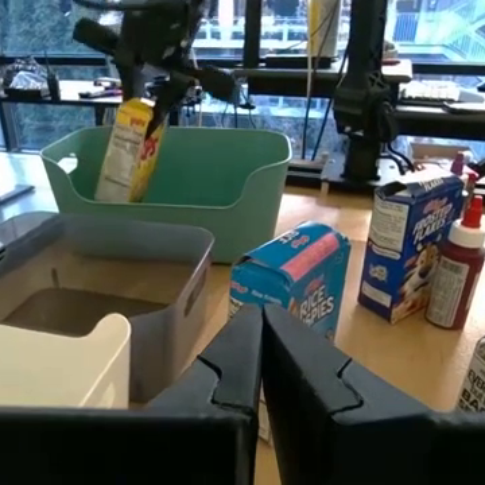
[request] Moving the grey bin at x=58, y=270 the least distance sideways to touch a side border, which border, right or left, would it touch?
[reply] left
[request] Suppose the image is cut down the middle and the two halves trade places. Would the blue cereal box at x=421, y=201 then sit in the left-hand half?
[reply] yes
